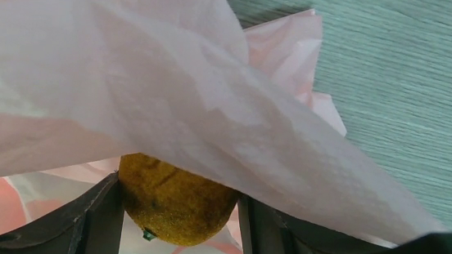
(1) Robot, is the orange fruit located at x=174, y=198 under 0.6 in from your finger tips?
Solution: no
